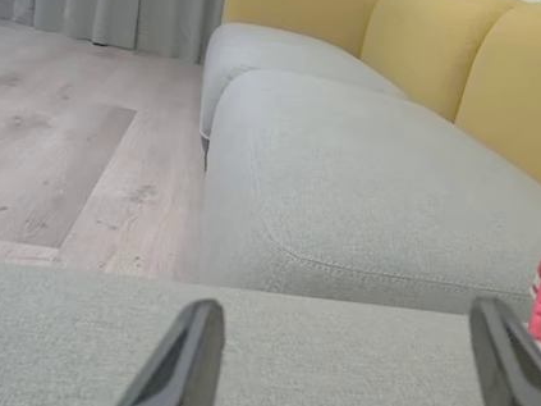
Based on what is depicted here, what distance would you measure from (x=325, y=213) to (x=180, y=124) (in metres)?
1.672

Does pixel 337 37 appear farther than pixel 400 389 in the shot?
Yes

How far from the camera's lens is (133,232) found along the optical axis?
134.9cm

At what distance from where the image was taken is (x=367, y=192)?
28.51 inches

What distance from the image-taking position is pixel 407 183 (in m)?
0.783

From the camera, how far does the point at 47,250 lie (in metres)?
1.208

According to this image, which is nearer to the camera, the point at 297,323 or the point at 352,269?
the point at 297,323

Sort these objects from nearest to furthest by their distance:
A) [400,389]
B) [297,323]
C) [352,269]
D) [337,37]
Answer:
[400,389]
[297,323]
[352,269]
[337,37]

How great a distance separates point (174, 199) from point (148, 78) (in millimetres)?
1428

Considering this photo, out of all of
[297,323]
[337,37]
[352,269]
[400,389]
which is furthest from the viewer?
[337,37]

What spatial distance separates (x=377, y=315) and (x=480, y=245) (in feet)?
0.930

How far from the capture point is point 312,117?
41.90 inches

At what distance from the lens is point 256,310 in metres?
0.391

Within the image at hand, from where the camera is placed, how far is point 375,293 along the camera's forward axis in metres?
0.589

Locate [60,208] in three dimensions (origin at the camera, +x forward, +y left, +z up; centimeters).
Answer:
(140.5, 44.4, -1.5)

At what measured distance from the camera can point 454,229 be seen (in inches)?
26.52

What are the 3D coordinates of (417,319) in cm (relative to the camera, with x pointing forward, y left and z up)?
(43.5, -10.5, -8.3)

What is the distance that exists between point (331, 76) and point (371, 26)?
1071 millimetres

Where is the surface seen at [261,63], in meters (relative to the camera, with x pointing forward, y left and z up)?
(1.710, 0.018, 0.364)

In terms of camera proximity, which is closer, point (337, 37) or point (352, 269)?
point (352, 269)

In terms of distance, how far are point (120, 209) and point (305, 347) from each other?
116.2 centimetres

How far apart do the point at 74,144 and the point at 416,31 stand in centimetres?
110.1

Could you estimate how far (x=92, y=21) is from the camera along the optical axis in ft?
11.425
